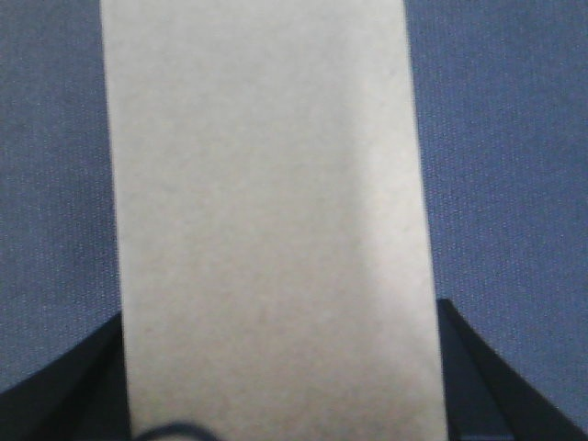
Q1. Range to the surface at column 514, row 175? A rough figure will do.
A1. It's roughly 0.23 meters from the lens.

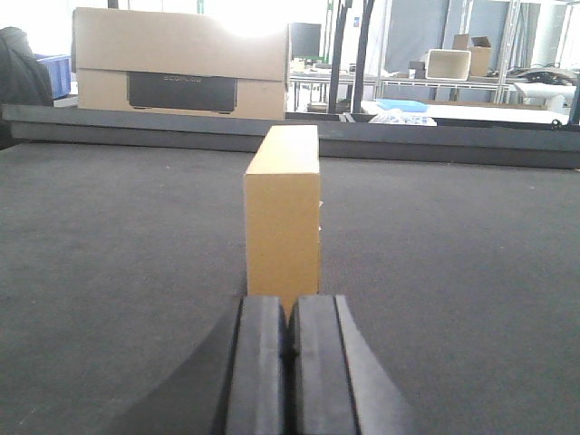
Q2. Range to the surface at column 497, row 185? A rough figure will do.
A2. It's roughly 0.86 meters from the lens.

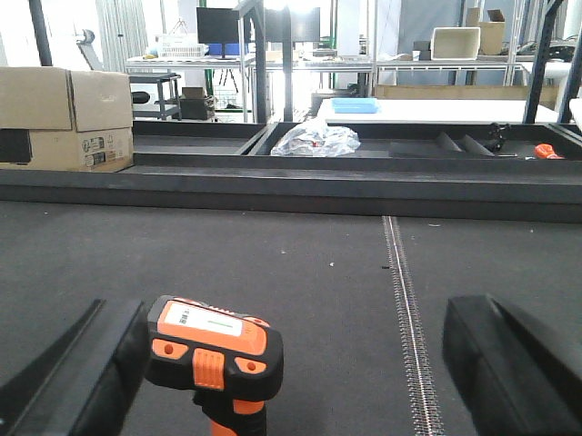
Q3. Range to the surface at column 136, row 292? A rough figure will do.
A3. It's roughly 0.69 meters from the lens.

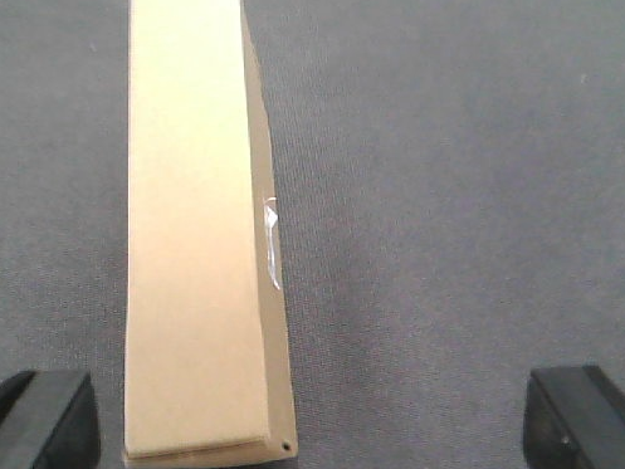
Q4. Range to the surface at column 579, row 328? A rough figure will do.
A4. It's roughly 0.40 meters from the lens.

